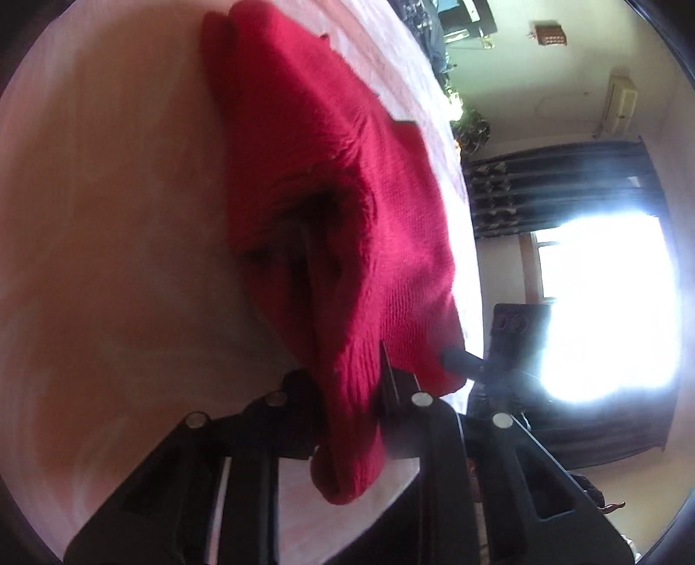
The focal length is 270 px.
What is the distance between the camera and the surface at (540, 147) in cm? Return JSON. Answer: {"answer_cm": 211.0}
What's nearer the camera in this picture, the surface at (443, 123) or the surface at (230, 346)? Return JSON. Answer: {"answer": "surface at (230, 346)"}
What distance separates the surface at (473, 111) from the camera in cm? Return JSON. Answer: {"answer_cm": 184.4}
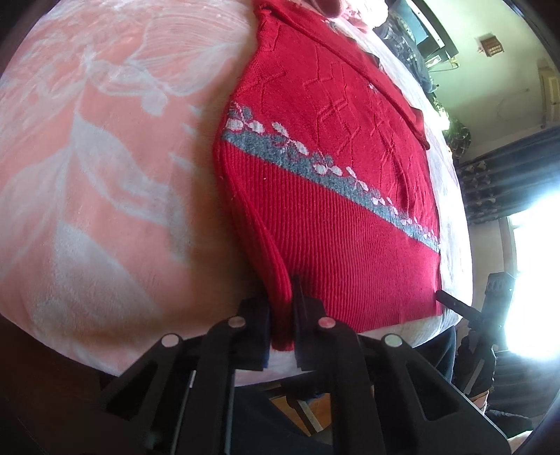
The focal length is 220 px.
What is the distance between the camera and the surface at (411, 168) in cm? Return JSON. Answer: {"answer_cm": 29.3}
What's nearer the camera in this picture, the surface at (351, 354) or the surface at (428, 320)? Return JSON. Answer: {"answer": "surface at (351, 354)"}
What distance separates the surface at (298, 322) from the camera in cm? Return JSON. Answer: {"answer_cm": 8.2}
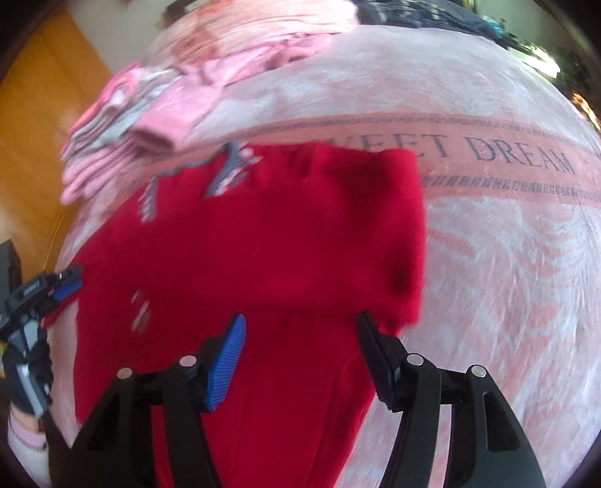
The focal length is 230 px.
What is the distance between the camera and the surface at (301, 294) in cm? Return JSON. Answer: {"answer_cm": 15.8}
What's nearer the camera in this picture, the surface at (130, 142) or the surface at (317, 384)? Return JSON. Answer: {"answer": "surface at (317, 384)"}
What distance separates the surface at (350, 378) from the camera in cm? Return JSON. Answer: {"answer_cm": 12.9}
